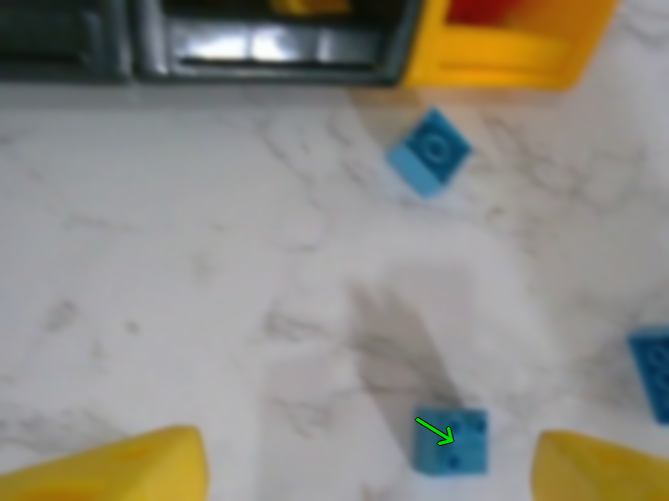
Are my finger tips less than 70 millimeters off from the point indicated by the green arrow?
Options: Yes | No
No
